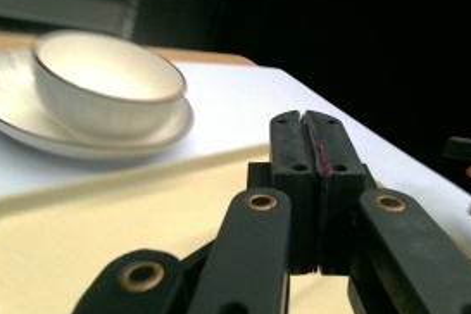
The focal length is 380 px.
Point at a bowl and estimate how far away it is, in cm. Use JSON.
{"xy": [97, 59], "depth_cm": 33.6}
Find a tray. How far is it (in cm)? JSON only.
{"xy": [38, 240], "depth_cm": 22.4}
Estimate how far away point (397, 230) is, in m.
0.064
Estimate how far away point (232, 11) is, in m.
1.596
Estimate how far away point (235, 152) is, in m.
0.379
